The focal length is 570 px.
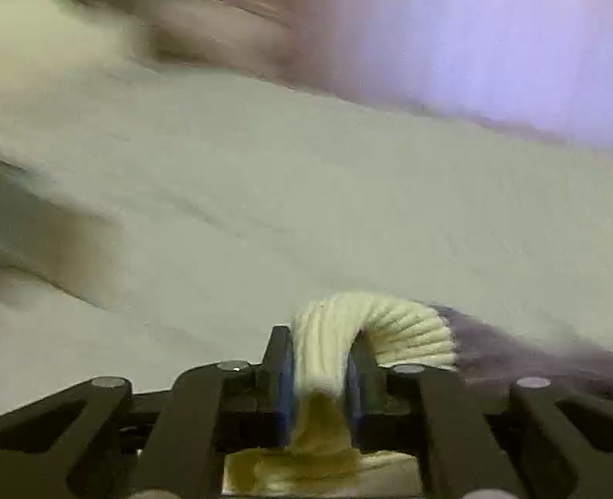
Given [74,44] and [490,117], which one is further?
[490,117]

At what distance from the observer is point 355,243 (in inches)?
25.79

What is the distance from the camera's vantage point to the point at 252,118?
100.9cm

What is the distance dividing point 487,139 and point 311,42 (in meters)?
0.829

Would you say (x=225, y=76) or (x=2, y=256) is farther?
(x=225, y=76)

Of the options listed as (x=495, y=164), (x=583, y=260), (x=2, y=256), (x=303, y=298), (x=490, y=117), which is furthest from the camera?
(x=490, y=117)

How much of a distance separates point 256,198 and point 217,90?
54.9 centimetres

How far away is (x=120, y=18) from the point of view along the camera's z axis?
1236 millimetres

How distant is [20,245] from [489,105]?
5.223ft

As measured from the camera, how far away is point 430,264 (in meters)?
0.637

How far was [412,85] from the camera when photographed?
175.7 cm

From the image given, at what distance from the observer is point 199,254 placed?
22.65 inches

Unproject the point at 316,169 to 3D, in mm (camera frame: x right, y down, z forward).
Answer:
(15, -117, 834)

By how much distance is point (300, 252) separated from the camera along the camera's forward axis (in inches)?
24.25

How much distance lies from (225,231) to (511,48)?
54.61 inches

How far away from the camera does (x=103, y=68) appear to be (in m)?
1.173

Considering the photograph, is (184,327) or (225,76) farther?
(225,76)

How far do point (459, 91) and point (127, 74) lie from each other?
3.454 ft

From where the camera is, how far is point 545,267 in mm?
663

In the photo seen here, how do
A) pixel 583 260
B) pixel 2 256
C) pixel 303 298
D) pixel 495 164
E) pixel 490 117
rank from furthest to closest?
1. pixel 490 117
2. pixel 495 164
3. pixel 583 260
4. pixel 303 298
5. pixel 2 256

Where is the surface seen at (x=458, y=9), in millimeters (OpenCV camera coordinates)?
(472, -739, 1625)

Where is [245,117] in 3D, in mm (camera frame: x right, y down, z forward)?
(-112, -238, 1015)

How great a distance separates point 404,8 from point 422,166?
95.5cm
